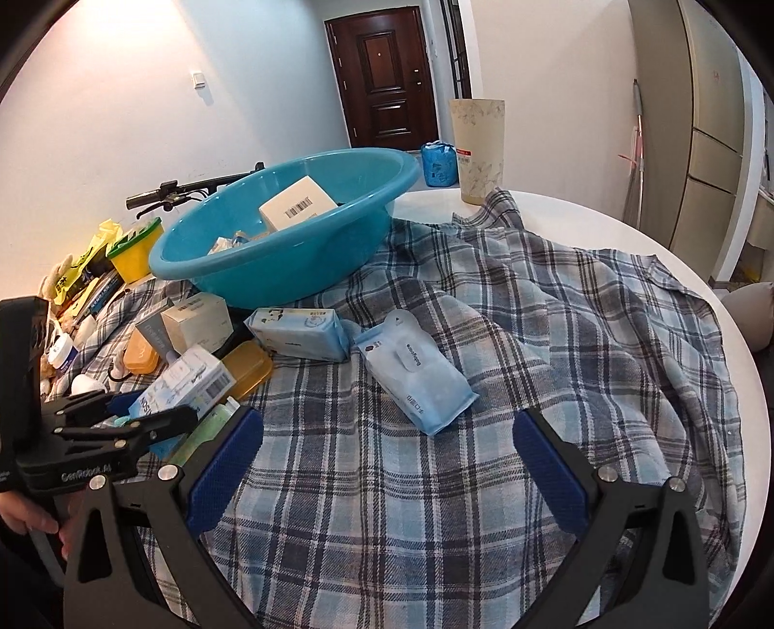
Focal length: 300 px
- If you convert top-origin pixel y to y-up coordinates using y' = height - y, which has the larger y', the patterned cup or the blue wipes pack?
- The patterned cup
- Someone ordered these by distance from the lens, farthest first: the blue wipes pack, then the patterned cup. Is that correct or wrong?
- Wrong
